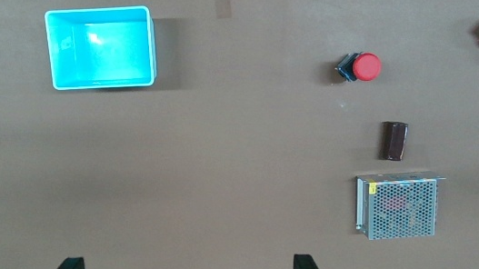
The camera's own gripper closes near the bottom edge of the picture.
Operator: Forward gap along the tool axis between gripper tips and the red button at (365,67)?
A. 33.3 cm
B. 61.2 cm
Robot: A
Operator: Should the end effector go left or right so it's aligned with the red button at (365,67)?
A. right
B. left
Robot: A
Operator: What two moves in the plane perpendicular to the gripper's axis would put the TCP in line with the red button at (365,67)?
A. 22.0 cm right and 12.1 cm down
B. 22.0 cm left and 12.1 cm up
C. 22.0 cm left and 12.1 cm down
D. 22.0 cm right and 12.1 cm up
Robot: D
